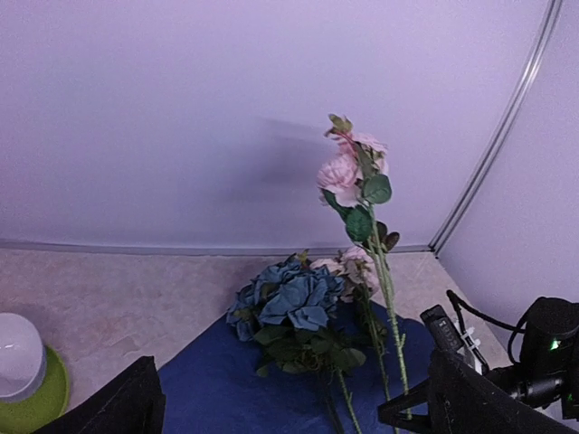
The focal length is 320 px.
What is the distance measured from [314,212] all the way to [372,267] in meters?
0.171

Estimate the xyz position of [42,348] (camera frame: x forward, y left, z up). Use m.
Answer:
(0.278, 0.296, -0.156)

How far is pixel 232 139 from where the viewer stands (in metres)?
0.511

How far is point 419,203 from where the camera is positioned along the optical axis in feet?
2.543

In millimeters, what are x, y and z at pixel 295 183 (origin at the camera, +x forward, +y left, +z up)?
(608, -10, 66)

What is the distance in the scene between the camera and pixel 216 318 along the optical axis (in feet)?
1.597

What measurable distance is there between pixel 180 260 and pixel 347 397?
37.3cm

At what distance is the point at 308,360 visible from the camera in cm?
42.3

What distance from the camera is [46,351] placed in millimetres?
316

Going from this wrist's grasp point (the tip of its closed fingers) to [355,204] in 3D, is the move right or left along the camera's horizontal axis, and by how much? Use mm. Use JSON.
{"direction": "right", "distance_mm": 66}

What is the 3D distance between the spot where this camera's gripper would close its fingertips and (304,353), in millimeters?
354

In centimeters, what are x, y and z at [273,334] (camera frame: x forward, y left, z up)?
(42.3, 2.3, -16.1)

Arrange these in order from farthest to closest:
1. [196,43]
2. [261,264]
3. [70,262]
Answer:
1. [261,264]
2. [70,262]
3. [196,43]

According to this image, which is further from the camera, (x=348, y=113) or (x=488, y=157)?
(x=488, y=157)

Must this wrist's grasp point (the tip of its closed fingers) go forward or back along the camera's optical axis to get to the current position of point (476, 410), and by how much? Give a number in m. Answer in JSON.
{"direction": "back", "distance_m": 0.031}

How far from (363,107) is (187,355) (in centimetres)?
50.7

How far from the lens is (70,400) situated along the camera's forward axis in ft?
0.967

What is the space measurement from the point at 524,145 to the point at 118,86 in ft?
2.929

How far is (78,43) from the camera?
331 mm

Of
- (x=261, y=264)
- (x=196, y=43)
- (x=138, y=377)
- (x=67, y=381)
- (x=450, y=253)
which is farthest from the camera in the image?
(x=450, y=253)

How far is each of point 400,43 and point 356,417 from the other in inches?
24.40

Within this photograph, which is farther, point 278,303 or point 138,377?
point 278,303

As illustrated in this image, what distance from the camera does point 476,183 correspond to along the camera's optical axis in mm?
784

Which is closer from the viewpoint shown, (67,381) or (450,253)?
(67,381)

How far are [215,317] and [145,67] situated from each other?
39.9cm

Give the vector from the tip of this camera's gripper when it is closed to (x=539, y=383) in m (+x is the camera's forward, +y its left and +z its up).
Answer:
(0.121, -0.243, -0.112)

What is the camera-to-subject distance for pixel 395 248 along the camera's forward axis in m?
0.839
